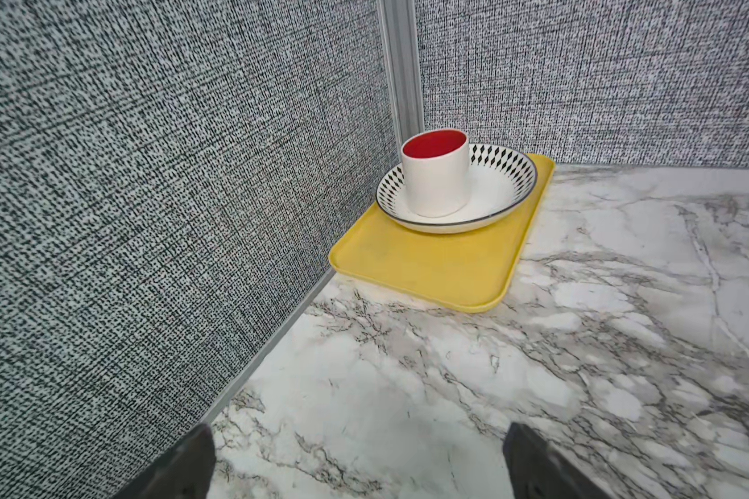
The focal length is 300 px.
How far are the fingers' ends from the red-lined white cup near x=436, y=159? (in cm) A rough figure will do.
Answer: Approx. 30 centimetres
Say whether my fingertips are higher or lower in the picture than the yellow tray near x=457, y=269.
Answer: Lower
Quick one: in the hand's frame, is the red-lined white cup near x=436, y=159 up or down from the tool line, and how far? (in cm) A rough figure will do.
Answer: Up by 4 centimetres
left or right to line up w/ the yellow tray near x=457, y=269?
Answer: Right
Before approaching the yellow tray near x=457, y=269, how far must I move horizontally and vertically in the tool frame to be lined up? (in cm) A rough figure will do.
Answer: Right by 11 centimetres; down by 6 centimetres
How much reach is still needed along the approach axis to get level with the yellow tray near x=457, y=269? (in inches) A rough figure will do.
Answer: Approx. 9 inches
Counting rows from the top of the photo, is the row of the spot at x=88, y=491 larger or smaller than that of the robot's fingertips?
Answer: Larger
